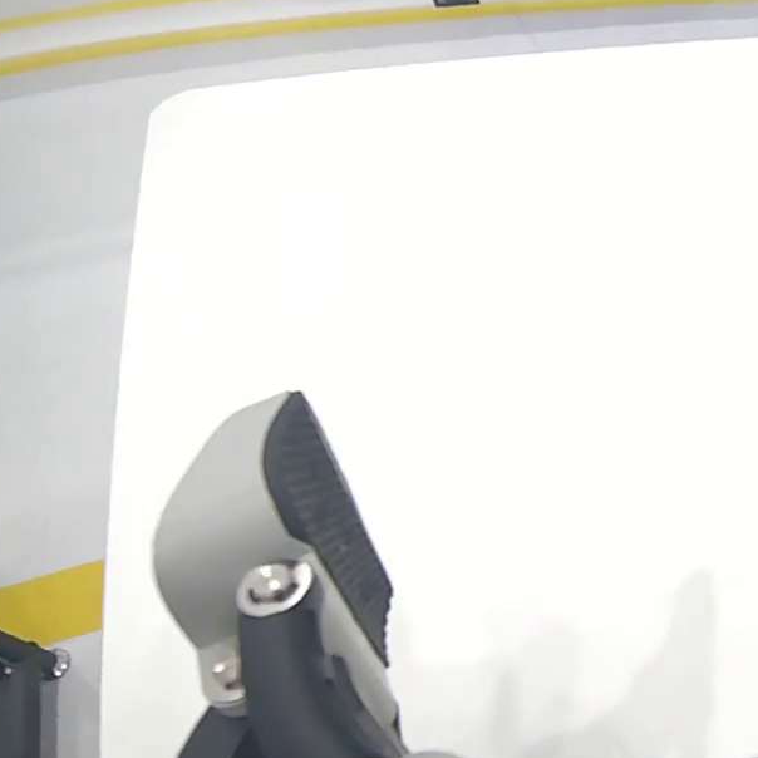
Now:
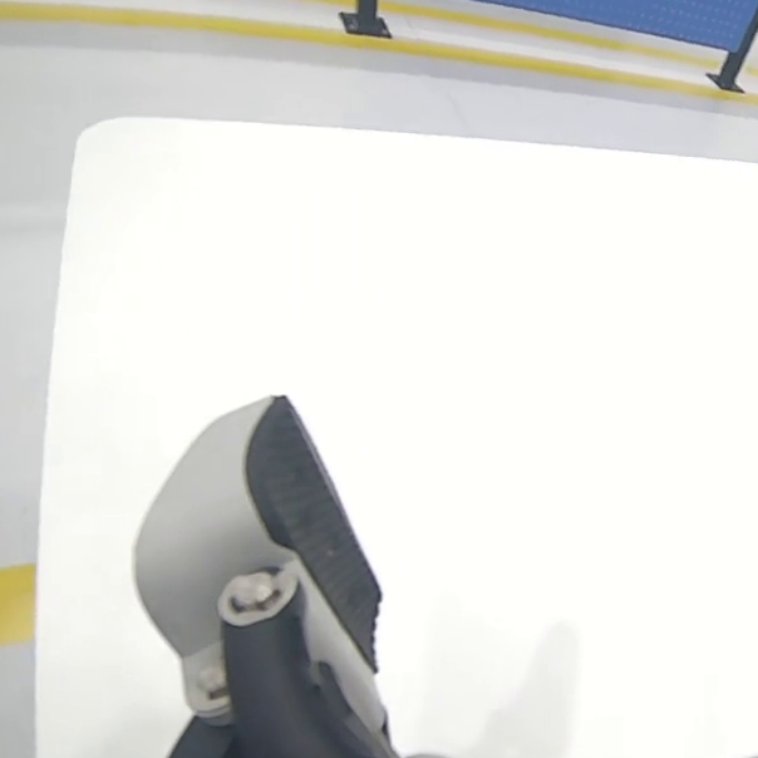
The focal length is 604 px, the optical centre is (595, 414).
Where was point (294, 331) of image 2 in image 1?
[346, 266]
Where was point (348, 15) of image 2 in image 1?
out of view
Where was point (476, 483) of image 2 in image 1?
[529, 398]
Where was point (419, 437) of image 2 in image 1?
[470, 356]
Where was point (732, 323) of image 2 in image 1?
out of view
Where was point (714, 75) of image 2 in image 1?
out of view
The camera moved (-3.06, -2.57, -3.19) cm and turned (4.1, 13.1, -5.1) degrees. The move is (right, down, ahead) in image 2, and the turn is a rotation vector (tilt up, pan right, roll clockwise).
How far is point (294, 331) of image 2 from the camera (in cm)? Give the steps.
Same point in image 1: (346, 266)
Lens distortion: small
With the camera's turn undone = (346, 266) rotated by (-4.1, -13.1, 5.1) degrees = (186, 265)
Parallax in x = 186 − 294 = -108 px
Pixels from centre = 186 − 595 = -409 px
Depth = (focal length × move right − pixels from centre × move ahead) ÷ parallax = (604 × (-3.06) − (-409) × (-3.19)) ÷ (-108) = (-1848.24 − 1304.71) ÷ (-108) = -3152.95 ÷ (-108) = 29.2 cm
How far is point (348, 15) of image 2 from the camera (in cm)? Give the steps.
Same point in image 1: out of view, so can't triangulate
Estimated depth ≈ 178.2 cm
